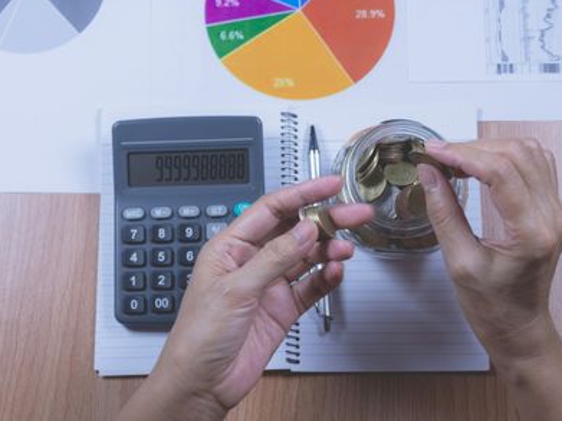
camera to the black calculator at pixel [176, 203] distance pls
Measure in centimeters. 64.0 cm
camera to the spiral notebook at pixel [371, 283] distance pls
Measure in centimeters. 64.4 cm
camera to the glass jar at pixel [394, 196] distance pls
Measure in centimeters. 59.8 cm
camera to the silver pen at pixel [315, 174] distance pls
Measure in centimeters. 64.0 cm
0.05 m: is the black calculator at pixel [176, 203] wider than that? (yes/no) Yes
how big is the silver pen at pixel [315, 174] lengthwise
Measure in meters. 0.143 m
